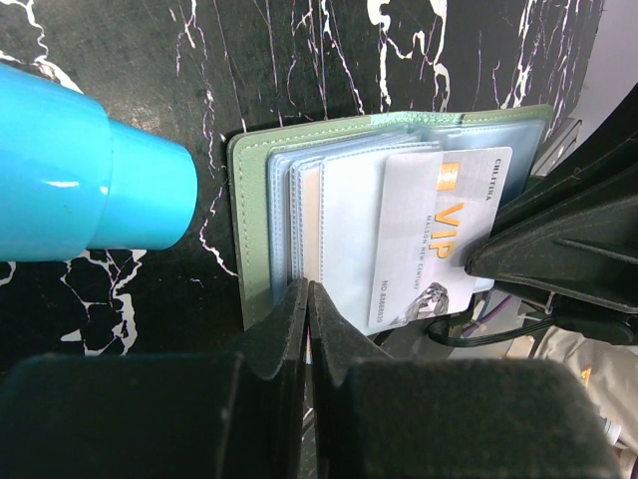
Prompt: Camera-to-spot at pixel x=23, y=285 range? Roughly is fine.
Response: Along the camera's viewing axis, the spot at pixel x=23, y=285 is 9 cm out.

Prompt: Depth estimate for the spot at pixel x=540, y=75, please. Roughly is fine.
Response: In this image, the depth of the spot at pixel x=540, y=75 is roughly 33 cm.

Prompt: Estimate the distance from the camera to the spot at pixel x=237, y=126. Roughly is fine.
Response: In this image, the depth of the spot at pixel x=237, y=126 is roughly 12 cm.

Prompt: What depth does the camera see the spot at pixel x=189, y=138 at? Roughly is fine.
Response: The spot at pixel x=189, y=138 appears at a camera distance of 11 cm.

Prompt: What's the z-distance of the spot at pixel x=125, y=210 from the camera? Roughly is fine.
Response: Relative to the camera, the spot at pixel x=125, y=210 sits at a depth of 7 cm.

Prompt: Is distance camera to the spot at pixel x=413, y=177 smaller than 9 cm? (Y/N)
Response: N

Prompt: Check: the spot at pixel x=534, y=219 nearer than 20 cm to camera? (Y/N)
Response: Y

